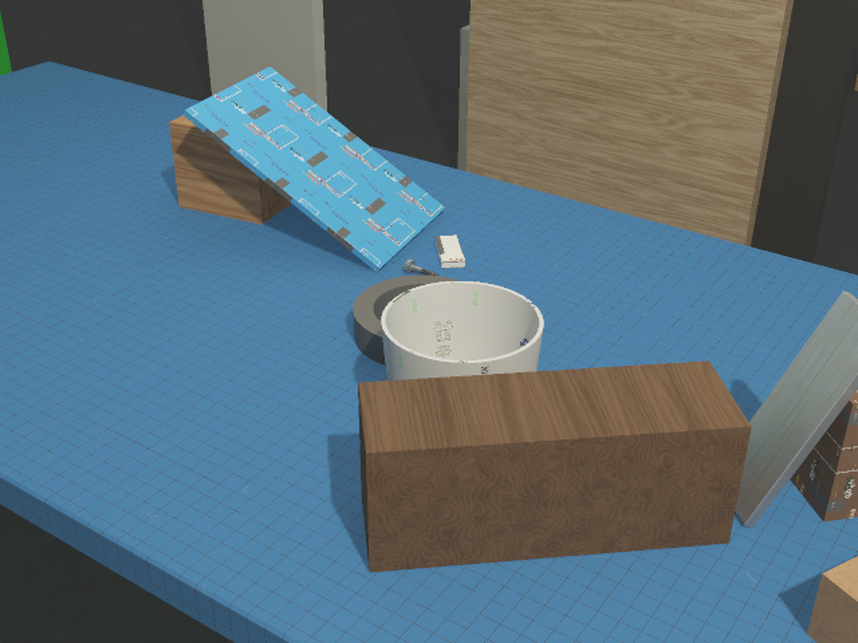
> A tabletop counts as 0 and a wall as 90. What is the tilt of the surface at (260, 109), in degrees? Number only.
31
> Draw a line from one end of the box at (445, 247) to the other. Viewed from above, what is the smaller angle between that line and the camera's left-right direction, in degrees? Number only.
83
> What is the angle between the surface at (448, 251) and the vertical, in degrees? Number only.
89
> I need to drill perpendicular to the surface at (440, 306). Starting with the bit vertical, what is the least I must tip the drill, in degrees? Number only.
86
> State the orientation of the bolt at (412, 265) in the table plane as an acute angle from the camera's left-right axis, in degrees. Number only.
36
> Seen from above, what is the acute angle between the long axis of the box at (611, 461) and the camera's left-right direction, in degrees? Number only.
7
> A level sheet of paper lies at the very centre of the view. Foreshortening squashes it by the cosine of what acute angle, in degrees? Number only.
60
